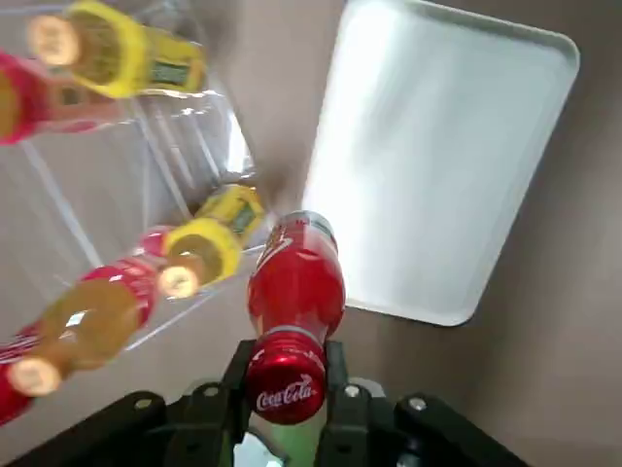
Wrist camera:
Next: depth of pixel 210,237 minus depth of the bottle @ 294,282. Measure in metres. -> 0.153 metres
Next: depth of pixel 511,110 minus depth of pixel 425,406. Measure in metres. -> 0.338 metres
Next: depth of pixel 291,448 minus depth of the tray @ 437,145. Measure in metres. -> 0.188 metres
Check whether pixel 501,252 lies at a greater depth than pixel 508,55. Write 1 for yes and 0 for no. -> 1
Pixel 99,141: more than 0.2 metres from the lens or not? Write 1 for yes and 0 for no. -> 1
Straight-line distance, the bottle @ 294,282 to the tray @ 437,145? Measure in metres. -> 0.349 metres
